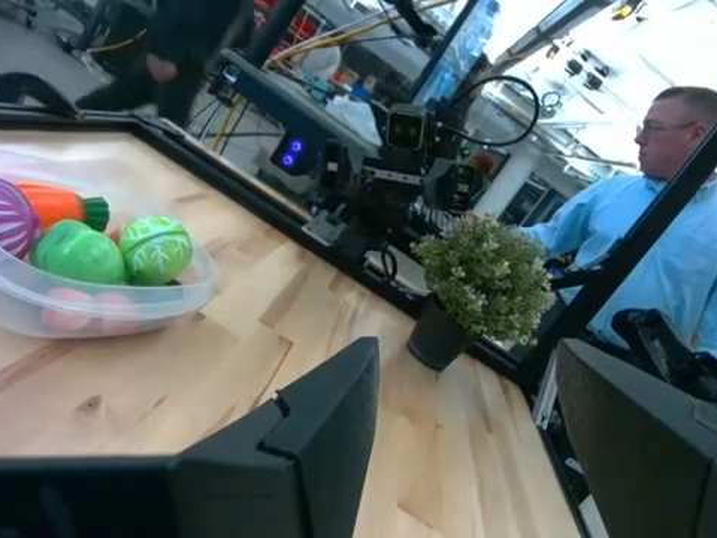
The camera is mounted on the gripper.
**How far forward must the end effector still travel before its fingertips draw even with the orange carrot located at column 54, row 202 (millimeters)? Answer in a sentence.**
The approach depth from the fingertips to the orange carrot located at column 54, row 202 is about 250 millimeters.

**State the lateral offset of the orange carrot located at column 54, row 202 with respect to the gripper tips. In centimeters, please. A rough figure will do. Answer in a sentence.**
The side-to-side move that centers the gripper on the orange carrot located at column 54, row 202 is 28 centimeters left.

